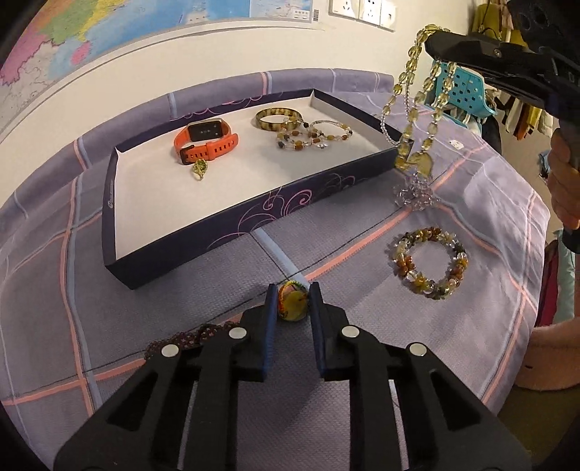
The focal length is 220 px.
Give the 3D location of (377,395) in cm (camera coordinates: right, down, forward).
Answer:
(2.4, 4.6, 4.7)

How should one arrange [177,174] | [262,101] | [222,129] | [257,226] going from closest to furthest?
[257,226] < [177,174] < [222,129] < [262,101]

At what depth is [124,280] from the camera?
11.0 cm

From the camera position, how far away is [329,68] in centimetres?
38.7

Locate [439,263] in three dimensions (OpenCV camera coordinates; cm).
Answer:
(11.6, 2.4, 14.6)

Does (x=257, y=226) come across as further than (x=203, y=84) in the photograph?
No

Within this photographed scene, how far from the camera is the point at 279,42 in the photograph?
296 mm

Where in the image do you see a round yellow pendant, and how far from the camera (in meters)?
(292,304), 0.117 meters

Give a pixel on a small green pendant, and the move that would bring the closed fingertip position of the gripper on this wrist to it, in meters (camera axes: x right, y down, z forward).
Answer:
(199, 168), offset (-0.086, -0.096, 0.059)

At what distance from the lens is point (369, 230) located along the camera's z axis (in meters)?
0.163

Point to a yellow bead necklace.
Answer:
[411, 113]

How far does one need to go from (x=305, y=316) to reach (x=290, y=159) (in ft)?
0.493

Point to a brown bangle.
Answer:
[277,117]

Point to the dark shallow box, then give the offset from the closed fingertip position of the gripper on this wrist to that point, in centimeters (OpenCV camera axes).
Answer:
[202,232], offset (-5.4, -3.6, -0.3)

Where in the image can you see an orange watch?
(206,139)

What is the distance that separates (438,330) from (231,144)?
0.791 ft

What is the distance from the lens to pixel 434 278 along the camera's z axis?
5.43 inches

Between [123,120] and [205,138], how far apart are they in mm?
160

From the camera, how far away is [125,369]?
0.285 ft

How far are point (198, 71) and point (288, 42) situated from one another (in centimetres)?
18.0

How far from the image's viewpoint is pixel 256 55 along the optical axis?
298 mm

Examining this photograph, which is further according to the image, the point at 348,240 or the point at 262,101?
the point at 262,101

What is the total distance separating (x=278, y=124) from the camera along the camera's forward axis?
0.241 m
